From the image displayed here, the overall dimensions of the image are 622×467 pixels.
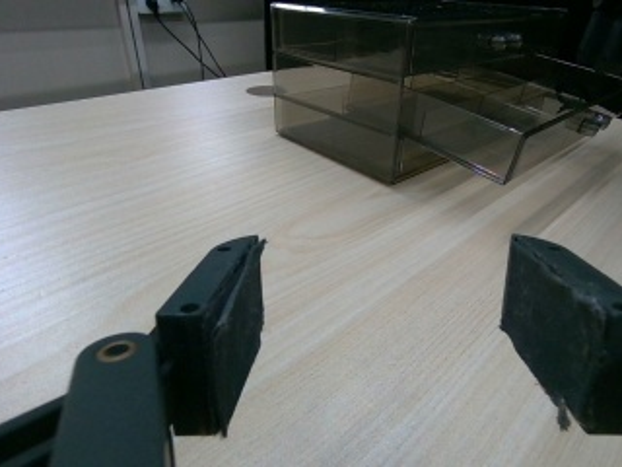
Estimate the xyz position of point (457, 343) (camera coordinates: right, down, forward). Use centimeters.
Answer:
(6.2, 4.6, 17.2)

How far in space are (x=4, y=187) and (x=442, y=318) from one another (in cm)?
27.6

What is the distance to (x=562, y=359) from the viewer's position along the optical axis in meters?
0.07

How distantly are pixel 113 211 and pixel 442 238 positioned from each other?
0.636 feet

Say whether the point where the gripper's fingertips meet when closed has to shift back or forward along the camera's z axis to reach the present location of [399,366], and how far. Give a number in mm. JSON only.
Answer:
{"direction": "forward", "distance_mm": 50}

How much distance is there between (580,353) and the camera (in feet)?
0.23

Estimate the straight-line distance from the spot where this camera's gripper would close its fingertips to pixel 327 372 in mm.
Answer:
68

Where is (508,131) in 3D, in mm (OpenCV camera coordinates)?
(105, -54, 214)

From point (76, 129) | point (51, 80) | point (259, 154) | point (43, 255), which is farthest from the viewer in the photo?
point (51, 80)

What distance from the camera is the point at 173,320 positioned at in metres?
0.07

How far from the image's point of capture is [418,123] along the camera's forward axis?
258 millimetres

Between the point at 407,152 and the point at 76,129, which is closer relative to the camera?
the point at 407,152

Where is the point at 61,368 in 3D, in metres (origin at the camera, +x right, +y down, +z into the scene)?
(-0.090, 0.049, 0.160)

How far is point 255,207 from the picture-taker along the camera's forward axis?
0.875 feet

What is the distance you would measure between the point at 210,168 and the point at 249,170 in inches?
1.12

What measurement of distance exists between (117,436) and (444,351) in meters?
0.14

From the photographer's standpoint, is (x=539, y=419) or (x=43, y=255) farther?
(x=43, y=255)

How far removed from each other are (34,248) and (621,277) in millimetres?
309

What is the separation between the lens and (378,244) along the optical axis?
0.768ft

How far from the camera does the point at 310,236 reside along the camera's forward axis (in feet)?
0.78

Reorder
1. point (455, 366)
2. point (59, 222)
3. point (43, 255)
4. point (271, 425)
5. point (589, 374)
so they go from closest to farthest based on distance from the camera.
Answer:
1. point (589, 374)
2. point (271, 425)
3. point (455, 366)
4. point (43, 255)
5. point (59, 222)

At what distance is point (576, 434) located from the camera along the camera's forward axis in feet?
0.45

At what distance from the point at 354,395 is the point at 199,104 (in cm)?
38.2

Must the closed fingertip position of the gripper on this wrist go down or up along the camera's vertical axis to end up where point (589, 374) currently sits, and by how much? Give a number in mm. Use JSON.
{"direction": "down", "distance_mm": 18}

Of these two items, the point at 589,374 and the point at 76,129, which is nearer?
the point at 589,374

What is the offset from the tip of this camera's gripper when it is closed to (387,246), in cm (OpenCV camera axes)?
(2.2, 0.1, 12.1)

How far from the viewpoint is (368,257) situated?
223 mm
